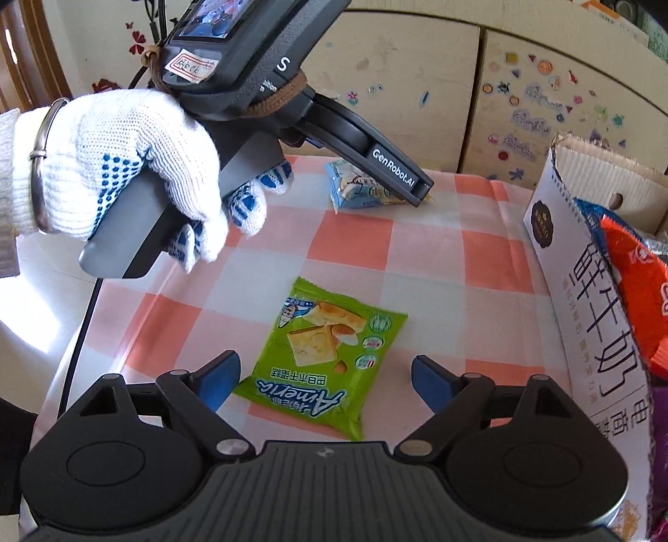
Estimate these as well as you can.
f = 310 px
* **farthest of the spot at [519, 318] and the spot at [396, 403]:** the spot at [519, 318]
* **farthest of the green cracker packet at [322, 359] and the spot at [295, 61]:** the green cracker packet at [322, 359]
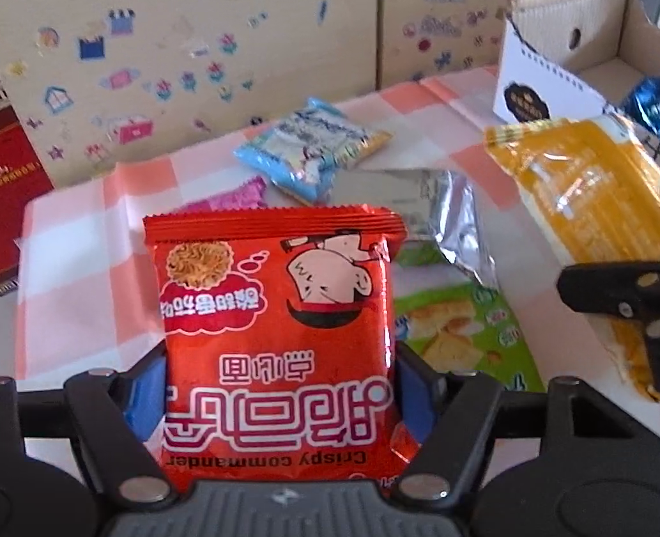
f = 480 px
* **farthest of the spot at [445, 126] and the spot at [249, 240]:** the spot at [445, 126]
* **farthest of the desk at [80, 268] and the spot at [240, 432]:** the desk at [80, 268]
